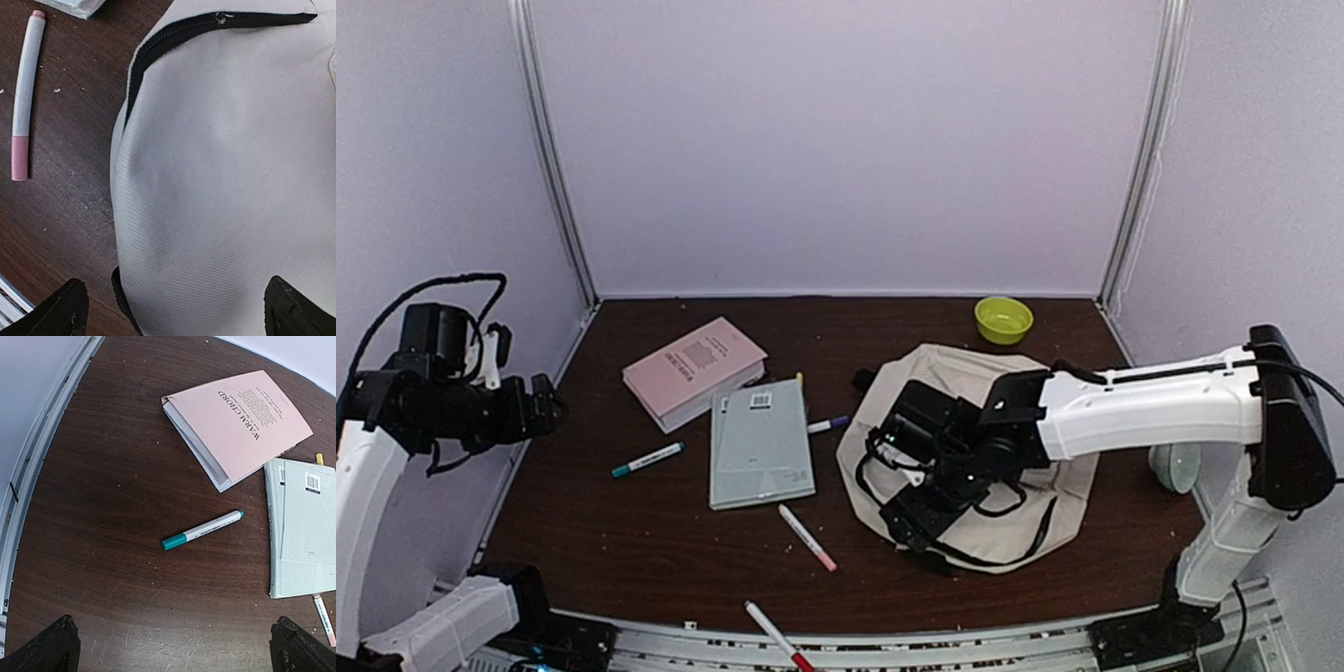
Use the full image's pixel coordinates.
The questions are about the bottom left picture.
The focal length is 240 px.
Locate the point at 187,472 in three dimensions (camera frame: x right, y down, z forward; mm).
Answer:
(27, -44, 329)

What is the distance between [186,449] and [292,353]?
0.415 metres

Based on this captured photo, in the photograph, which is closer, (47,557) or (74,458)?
(47,557)

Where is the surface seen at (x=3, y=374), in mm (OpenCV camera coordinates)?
(-210, -166, 218)

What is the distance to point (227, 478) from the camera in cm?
30.4

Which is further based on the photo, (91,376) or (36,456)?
(91,376)

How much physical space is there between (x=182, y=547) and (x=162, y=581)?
5.1 cm

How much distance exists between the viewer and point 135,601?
270 millimetres

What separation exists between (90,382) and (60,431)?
103mm

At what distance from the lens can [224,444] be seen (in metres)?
0.306

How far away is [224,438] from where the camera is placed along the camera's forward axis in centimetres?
30.9

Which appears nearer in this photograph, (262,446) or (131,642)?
(131,642)

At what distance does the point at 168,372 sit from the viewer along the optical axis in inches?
14.77

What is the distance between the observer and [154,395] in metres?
0.354

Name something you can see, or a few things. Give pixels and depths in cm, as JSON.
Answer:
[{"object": "grey-green notebook", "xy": [306, 528], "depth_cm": 31.9}, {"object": "pink book", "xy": [240, 420], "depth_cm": 32.3}, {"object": "teal marker", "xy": [202, 531], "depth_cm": 30.1}]

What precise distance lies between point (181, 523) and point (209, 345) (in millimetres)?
391

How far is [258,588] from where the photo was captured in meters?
0.306

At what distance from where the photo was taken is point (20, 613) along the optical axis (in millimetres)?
235
